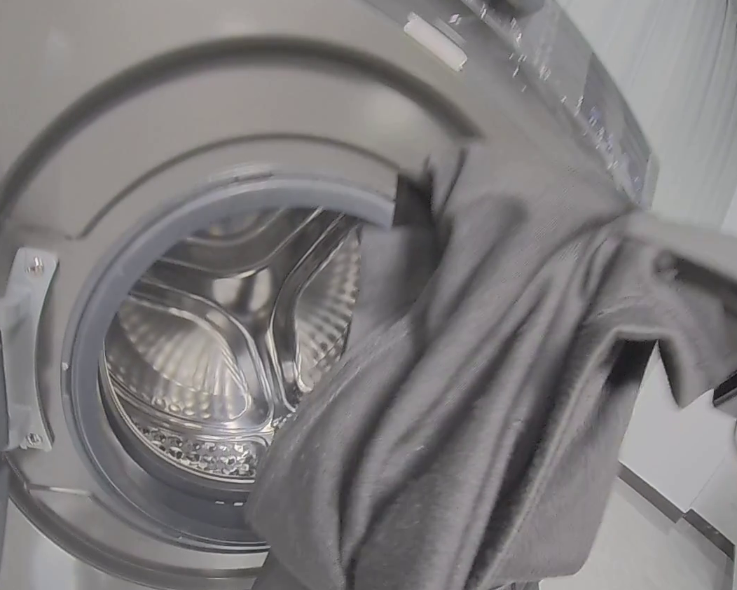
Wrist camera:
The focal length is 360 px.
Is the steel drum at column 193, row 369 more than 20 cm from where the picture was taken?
Yes.
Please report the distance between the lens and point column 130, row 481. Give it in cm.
22.4
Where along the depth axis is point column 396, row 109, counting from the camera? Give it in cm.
22.9
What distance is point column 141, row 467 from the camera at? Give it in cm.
26.2
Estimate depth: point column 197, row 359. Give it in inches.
19.8
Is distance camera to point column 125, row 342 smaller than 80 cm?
Yes.
